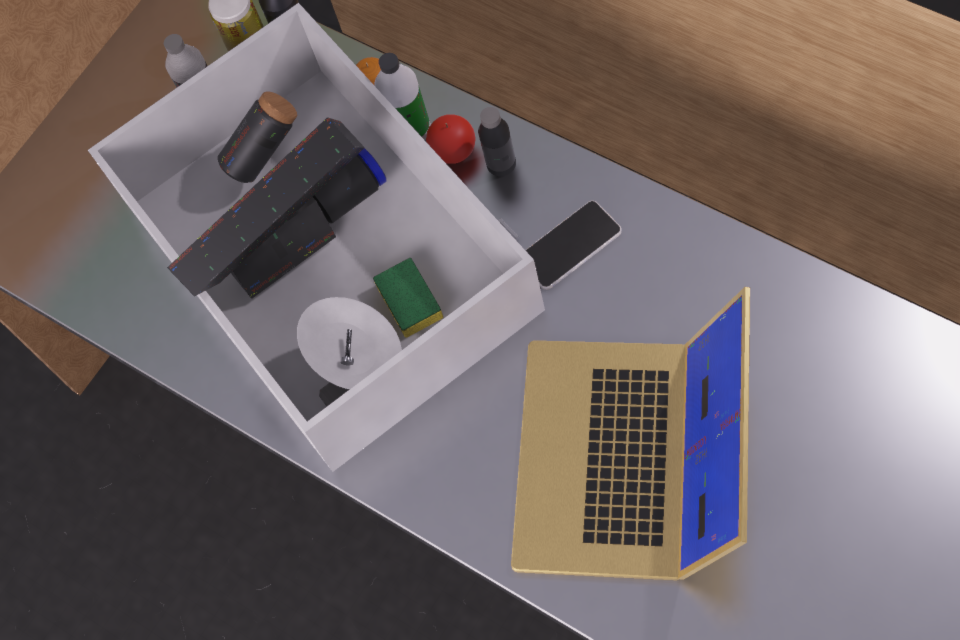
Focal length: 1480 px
[INFO] closest between the box at pixel 266,206 and point 253,96: the box at pixel 266,206
[INFO] the jar at pixel 350,186 depth from viewpoint: 2.29 meters
[INFO] point 501,168 observed depth: 2.32 meters
[INFO] distance point 695,537 to point 500,459: 0.32 meters
[INFO] the laptop at pixel 635,453 z distance from camera: 2.11 meters
